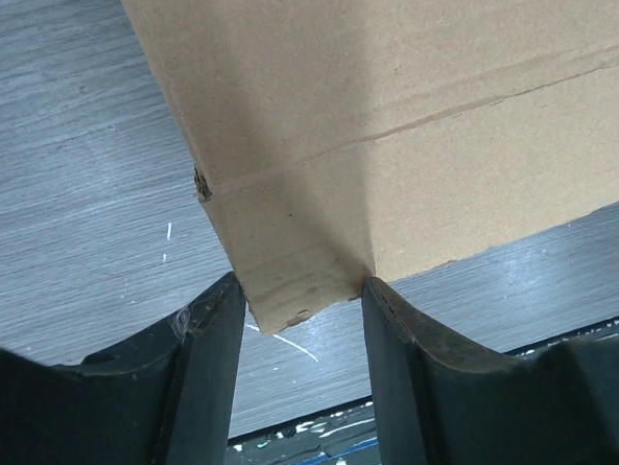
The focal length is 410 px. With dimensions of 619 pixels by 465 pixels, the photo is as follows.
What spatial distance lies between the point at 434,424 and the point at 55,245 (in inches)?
7.88

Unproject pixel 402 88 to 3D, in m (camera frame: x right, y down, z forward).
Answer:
(0.027, -0.041, 0.116)

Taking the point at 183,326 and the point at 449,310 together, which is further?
the point at 449,310

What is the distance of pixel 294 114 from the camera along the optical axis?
0.110 m

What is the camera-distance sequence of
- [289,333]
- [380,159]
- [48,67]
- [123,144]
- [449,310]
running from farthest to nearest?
[449,310] > [289,333] > [123,144] > [48,67] > [380,159]

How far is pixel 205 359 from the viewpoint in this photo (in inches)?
3.57

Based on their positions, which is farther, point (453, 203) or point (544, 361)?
point (453, 203)

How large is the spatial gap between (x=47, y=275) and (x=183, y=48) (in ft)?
0.552

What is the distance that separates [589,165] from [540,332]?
0.780 ft

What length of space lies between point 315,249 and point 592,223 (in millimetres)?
245

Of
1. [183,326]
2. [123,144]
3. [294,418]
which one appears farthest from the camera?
[294,418]

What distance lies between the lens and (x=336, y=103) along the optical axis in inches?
4.42

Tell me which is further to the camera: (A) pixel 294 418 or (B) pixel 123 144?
(A) pixel 294 418

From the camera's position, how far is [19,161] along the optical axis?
17.5 cm

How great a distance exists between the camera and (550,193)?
0.506ft

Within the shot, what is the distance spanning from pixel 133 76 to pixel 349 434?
1.077 ft

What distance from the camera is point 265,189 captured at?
0.118 m

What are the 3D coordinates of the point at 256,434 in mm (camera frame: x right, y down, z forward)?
(-43, 163, 331)

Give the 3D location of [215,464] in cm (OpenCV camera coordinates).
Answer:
(-2.4, 5.9, 10.4)

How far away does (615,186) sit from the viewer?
6.37 inches

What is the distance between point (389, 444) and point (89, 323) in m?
0.196

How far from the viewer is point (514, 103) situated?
0.130 m

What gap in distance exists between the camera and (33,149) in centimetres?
17.4
